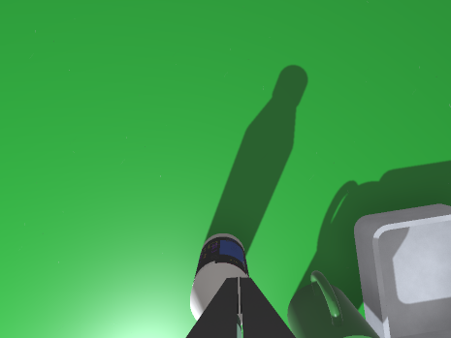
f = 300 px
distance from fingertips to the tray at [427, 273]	35cm.
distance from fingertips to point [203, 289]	13cm.
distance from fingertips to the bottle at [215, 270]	13cm.
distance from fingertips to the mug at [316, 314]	23cm.
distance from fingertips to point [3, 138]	37cm.
